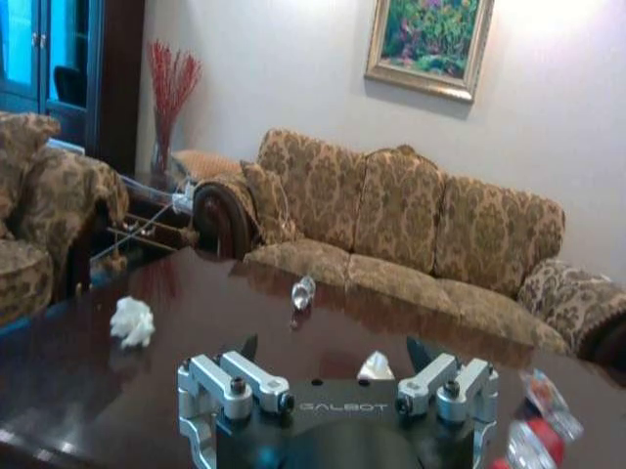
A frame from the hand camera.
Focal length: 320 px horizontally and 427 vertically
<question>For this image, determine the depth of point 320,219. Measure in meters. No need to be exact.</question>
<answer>2.1 m.</answer>
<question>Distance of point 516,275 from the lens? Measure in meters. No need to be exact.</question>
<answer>2.0 m.</answer>
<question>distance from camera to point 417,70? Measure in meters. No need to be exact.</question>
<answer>2.3 m.</answer>
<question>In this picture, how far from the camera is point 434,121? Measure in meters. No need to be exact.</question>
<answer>2.3 m.</answer>
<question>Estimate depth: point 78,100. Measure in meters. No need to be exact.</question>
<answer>2.2 m.</answer>
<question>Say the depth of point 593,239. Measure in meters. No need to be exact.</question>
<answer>2.2 m.</answer>
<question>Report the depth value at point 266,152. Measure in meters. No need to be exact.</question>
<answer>2.2 m.</answer>
